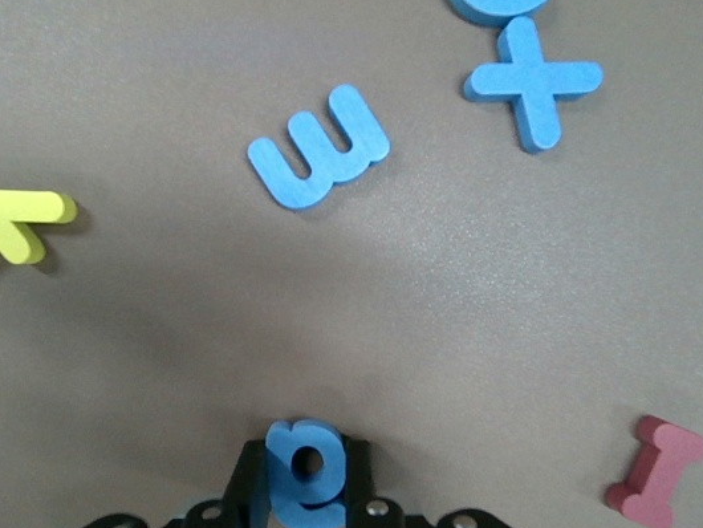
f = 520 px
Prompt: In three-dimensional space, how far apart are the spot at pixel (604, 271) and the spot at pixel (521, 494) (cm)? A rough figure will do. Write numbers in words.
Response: seven centimetres

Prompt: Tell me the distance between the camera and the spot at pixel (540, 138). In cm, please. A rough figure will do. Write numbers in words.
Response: fifteen centimetres

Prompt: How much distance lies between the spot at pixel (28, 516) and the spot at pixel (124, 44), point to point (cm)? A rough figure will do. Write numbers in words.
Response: fifteen centimetres

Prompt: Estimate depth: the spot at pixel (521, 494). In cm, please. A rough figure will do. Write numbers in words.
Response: sixteen centimetres

